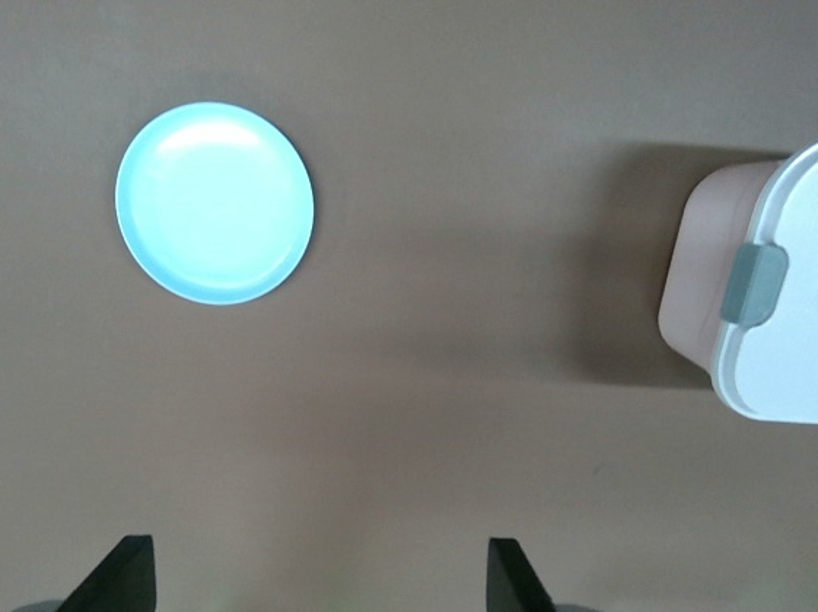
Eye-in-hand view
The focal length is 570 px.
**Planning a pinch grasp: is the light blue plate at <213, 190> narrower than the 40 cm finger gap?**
yes

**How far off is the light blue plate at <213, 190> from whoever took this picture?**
approx. 54.0 cm

